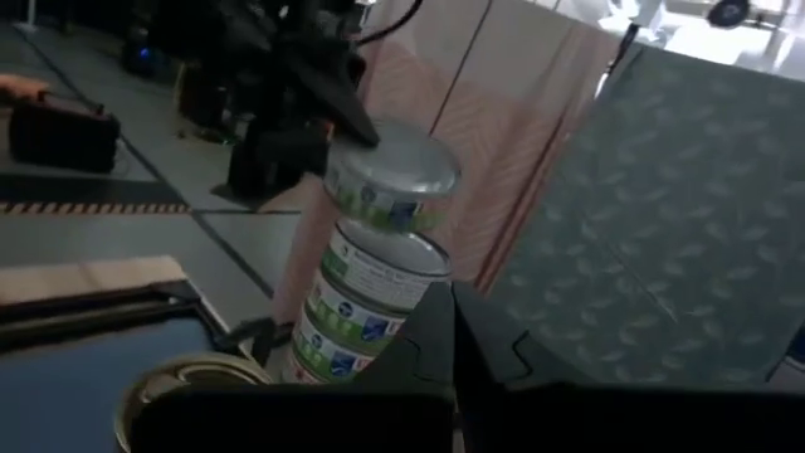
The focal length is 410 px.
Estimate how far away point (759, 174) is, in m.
1.255
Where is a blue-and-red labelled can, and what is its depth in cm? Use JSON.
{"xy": [361, 327], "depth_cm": 24.8}
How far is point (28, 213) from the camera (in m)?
2.073
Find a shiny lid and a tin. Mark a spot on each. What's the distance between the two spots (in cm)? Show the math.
Shiny lid: pixel (404, 251), depth: about 25.1 cm
Tin: pixel (384, 180), depth: about 22.5 cm
Gap in the image plane: about 4.2 cm
Depth gap = 25.1 - 22.5 = 2.6 cm
Distance = sqrt(gap in the image plane^2 + depth gap^2) = sqrt(4.2^2 + 2.6^2) = 4.9 cm
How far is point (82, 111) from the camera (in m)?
2.587
